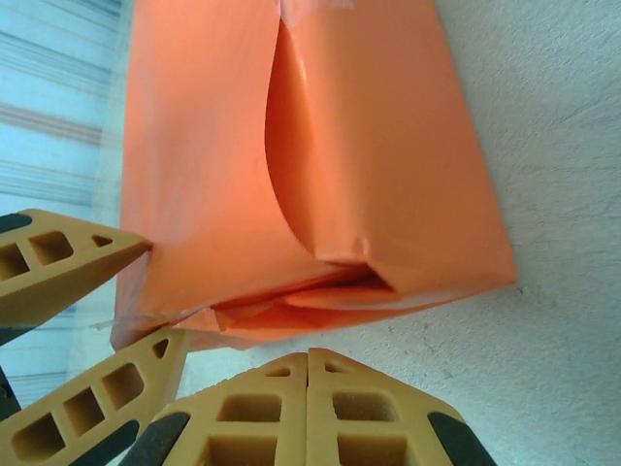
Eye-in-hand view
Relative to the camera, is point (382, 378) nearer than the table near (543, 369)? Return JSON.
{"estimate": true}
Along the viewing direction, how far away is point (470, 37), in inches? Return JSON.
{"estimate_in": 5.2}
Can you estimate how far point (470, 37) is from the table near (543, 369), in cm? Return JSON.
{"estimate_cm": 10.9}
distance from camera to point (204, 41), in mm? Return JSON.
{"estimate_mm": 122}
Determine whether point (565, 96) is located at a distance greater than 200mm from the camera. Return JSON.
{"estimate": false}
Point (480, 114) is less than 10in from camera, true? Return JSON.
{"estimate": true}
